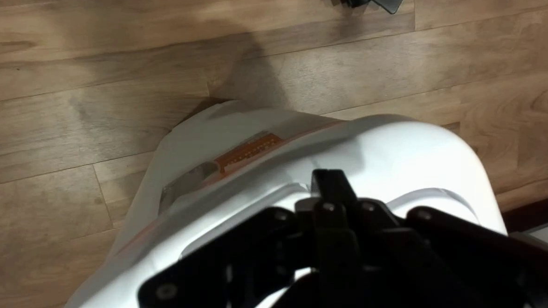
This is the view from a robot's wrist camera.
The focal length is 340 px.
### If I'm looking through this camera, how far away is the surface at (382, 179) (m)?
0.201 meters

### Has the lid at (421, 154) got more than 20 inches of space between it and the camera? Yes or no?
no

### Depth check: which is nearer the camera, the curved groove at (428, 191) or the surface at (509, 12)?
the curved groove at (428, 191)

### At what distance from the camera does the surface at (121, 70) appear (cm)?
70.3 centimeters

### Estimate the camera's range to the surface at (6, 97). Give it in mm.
661 millimeters

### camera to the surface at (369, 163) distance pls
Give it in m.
0.199 meters

